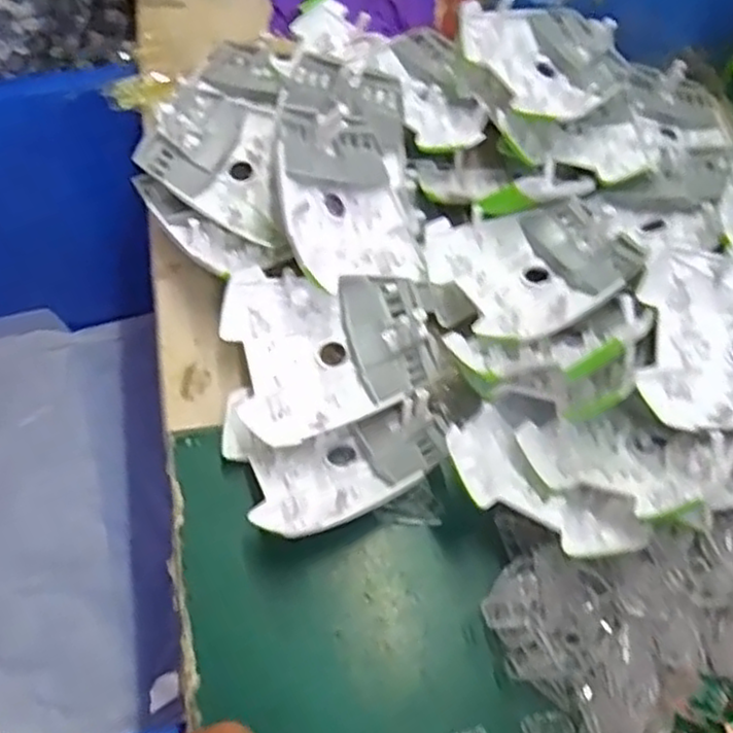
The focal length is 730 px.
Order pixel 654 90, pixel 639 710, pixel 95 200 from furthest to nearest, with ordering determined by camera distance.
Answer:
pixel 95 200
pixel 654 90
pixel 639 710

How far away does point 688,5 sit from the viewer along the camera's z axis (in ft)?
1.626

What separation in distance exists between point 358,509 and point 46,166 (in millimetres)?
452

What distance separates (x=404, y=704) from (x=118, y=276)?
0.584 m

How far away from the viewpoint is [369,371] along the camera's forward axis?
0.411m

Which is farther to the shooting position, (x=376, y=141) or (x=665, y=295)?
(x=376, y=141)

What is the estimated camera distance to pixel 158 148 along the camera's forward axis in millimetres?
451

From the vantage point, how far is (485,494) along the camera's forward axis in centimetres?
35.7

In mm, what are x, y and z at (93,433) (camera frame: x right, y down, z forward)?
(-281, 69, 782)

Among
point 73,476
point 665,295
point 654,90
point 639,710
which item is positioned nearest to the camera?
point 639,710

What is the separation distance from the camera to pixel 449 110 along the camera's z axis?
0.492m

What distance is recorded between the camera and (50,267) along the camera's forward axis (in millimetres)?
767

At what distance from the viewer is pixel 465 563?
397 millimetres

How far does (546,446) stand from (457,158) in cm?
21.4

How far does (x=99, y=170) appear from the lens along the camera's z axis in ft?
2.133

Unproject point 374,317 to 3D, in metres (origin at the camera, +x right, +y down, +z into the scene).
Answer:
(0.005, -0.028, 0.421)

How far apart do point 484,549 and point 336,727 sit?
114mm

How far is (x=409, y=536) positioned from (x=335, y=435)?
0.068m

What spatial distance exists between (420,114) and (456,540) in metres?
0.273

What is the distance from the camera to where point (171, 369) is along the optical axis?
430 millimetres

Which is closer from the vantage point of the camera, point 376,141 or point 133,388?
point 376,141

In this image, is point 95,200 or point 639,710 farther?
point 95,200

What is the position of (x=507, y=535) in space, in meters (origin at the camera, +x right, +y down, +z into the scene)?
(0.076, 0.091, 0.393)
